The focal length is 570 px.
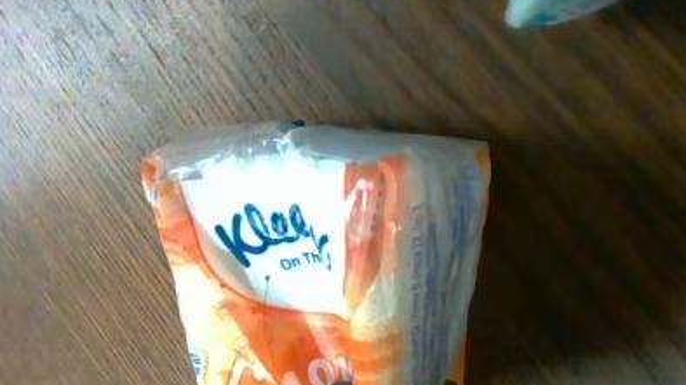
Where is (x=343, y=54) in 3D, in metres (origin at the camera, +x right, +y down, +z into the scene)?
(0.000, -0.023, 0.094)

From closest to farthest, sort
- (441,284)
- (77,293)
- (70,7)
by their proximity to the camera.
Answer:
(441,284) → (70,7) → (77,293)

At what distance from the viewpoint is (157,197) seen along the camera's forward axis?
9.3 cm

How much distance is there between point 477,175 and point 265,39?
0.156 ft

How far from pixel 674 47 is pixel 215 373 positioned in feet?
0.286

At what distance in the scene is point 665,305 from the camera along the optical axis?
77 mm

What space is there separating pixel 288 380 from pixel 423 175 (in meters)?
0.043

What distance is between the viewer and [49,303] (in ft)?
0.517

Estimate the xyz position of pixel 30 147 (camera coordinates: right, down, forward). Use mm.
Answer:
(-76, -11, 144)

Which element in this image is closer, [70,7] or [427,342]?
[427,342]

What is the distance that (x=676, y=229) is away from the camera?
0.243 feet

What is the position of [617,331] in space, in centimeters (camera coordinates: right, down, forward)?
(4.1, 2.1, 8.1)

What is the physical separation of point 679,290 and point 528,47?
40 mm

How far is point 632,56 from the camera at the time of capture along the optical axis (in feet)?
0.237

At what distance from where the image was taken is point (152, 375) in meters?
0.142

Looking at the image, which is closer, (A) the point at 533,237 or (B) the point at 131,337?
(A) the point at 533,237

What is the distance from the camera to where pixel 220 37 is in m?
0.106

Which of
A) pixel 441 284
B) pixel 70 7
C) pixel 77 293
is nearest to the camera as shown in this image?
pixel 441 284

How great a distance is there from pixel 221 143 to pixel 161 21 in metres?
0.038

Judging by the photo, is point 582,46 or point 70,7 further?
point 70,7

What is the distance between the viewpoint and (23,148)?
0.145m

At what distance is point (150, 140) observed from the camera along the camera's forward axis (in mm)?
122
